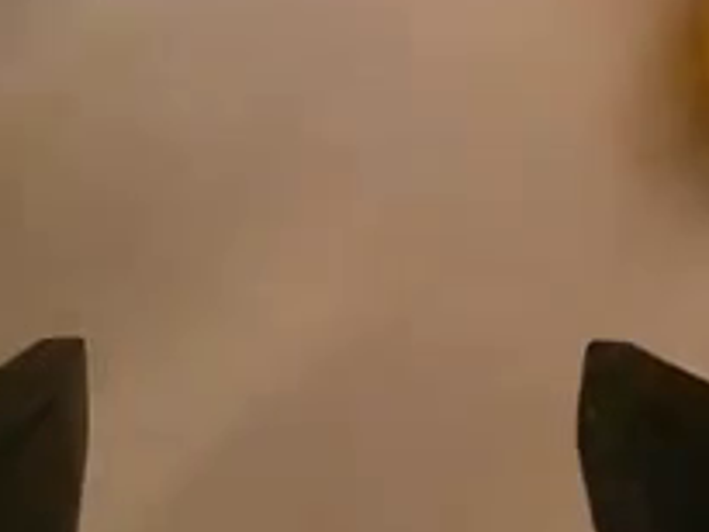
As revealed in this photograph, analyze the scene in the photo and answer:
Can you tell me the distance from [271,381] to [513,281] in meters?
0.061

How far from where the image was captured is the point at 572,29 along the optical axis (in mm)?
260

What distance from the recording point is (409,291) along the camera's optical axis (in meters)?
0.252

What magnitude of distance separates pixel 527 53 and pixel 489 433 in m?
0.086

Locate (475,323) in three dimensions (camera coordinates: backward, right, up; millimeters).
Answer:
(-259, 26, -12)

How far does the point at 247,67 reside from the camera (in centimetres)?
23.1

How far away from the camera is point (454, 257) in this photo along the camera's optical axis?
255mm

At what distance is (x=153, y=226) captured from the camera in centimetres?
22.8

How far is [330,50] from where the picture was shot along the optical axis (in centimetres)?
23.7

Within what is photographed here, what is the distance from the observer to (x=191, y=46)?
0.226 meters

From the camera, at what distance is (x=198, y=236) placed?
231 millimetres

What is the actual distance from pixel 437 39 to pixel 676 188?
2.80 inches

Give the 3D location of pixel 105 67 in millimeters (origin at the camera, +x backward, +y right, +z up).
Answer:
(-219, -50, 40)

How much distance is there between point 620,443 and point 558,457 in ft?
0.575

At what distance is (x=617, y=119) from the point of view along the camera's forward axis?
267mm

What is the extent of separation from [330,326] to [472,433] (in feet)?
0.142

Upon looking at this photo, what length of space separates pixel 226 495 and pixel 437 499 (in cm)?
5.0

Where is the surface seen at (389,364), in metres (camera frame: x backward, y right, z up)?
(-0.252, 0.006, -0.021)
